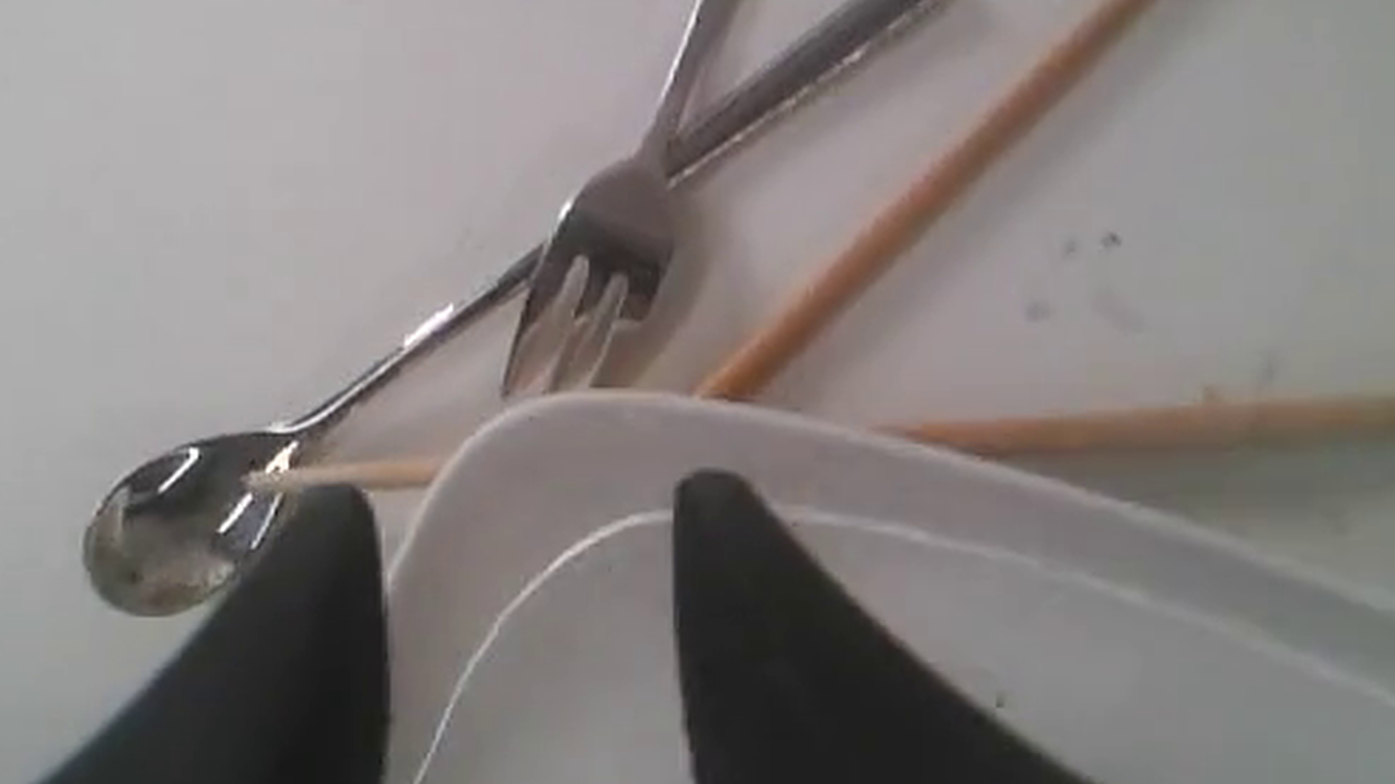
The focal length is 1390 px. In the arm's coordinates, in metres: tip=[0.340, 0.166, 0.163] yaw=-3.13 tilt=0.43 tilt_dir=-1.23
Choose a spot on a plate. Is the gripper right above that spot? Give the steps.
Plate: at (1065, 604)
Where the gripper would land: (588, 488)
Error right in the image ≈ 0.089 m
Error up in the image ≈ -0.019 m
Image right, in the arm's axes = (cos(yaw), sin(yaw)) = (cos(-3.13), sin(-3.13)) = (-1.000, -0.012)
Image up, in the arm's axes = (-sin(yaw), cos(yaw)) = (0.012, -1.000)
Move = error right × image right + error up × image up = 0.089 × (-1.000, -0.012) + (-0.019) × (0.012, -1.000) = (-0.089, 0.018) m
Goal = tip + move = (0.340, 0.166) + (-0.089, 0.018) = (0.251, 0.184) m
Length of the move = √((-0.089)² + 0.018²) = 0.091 m
Lined up (within 0.02 m)? 0.091 ≥ 0.02, so no
